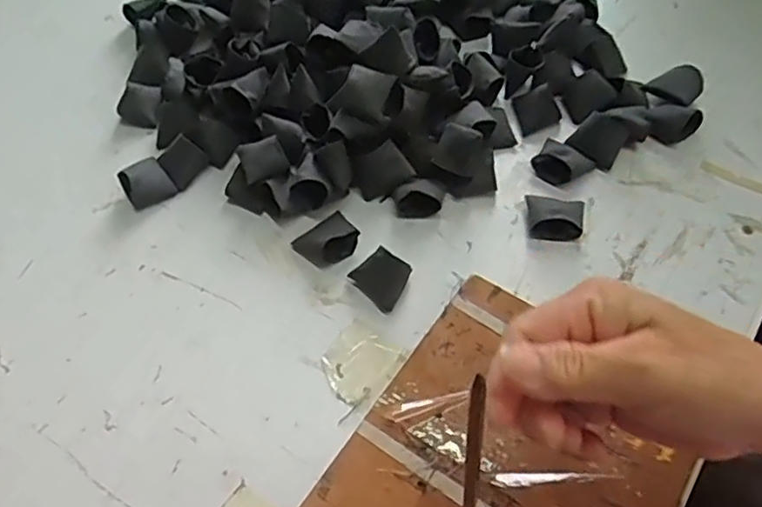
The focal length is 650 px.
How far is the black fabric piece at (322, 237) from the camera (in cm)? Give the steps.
Endpoints: (305, 259), (353, 225)
True size ≈ 4.4 cm
Size in pixels = √((353 - 305)² + (259 - 225)²) = 59 px
Depth = focal length × true size / size in pixels = 650 × 4.4 / 59 = 48.5 cm
